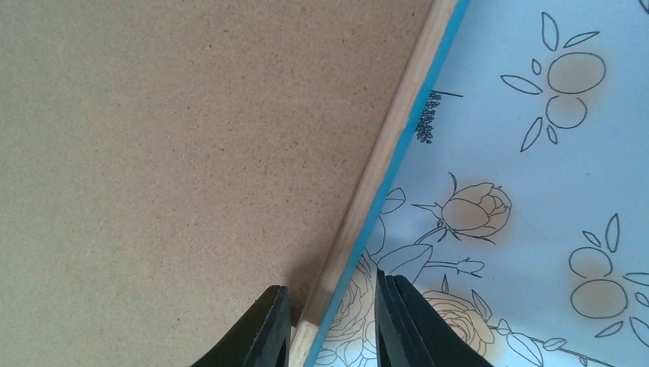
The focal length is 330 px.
quick q: the spot at <249, 181> farther from cam than the spot at <86, 280>?
Answer: No.
Find the distance between the spot at <575, 114> and the camera.
Answer: Close to 87 millimetres.
From where this photo was taken, how far away is the spot at <57, 224>?
Answer: The camera is 148 millimetres from the spot at <57, 224>.
